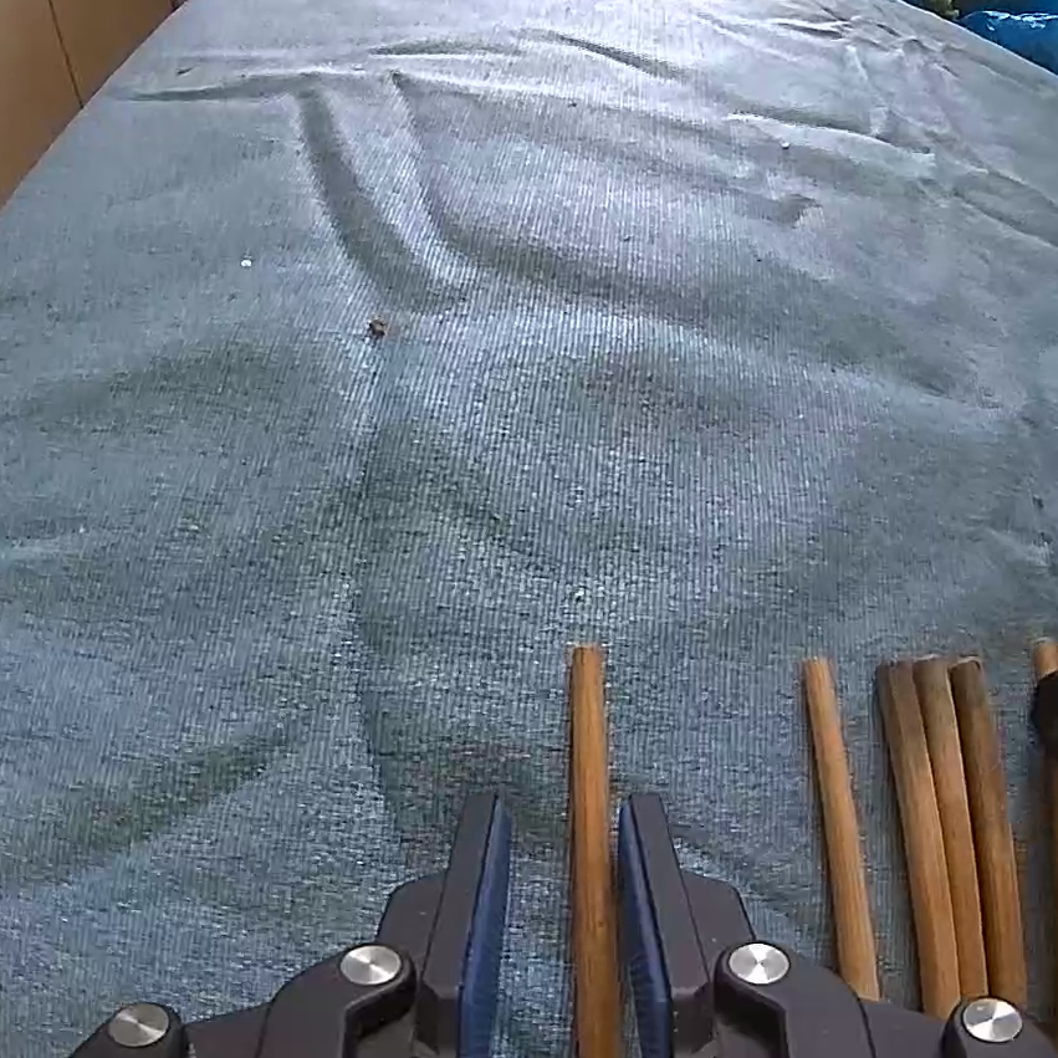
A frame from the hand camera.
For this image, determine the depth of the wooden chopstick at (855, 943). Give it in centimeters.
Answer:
12.5 cm
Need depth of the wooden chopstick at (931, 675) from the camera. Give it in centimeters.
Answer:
14.5 cm
